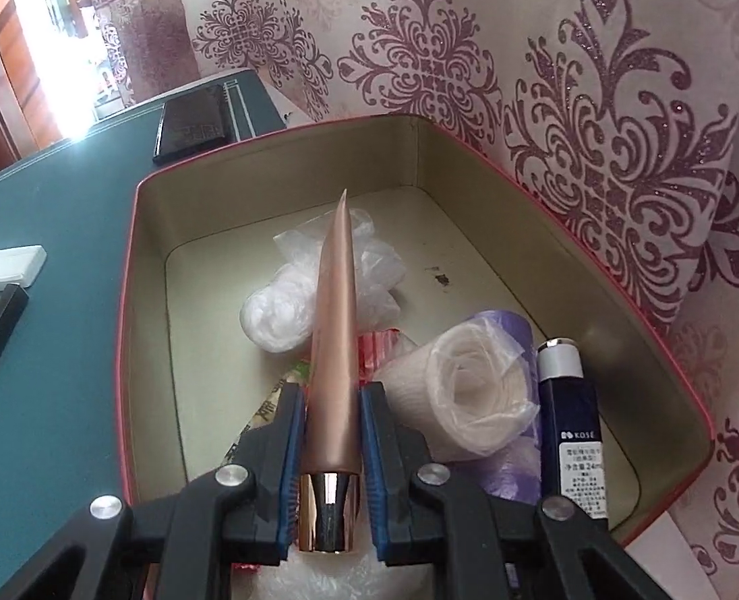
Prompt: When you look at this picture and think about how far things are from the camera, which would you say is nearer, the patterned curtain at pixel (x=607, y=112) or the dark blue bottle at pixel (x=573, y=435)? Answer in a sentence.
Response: Of the patterned curtain at pixel (x=607, y=112) and the dark blue bottle at pixel (x=573, y=435), nearest the camera position is the patterned curtain.

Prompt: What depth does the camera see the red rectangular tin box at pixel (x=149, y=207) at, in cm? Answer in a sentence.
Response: From the lens, the red rectangular tin box at pixel (x=149, y=207) is about 20.3 cm away.

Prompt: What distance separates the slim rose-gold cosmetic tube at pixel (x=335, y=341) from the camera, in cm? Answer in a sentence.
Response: In this image, the depth of the slim rose-gold cosmetic tube at pixel (x=335, y=341) is roughly 12.6 cm.

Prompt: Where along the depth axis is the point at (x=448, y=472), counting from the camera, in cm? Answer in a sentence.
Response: The camera is separated from the point at (x=448, y=472) by 8.1 cm.

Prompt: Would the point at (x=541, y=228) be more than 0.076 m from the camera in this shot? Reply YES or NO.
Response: YES.

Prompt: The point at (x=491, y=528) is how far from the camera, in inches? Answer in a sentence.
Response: The distance between the lens and the point at (x=491, y=528) is 2.5 in.

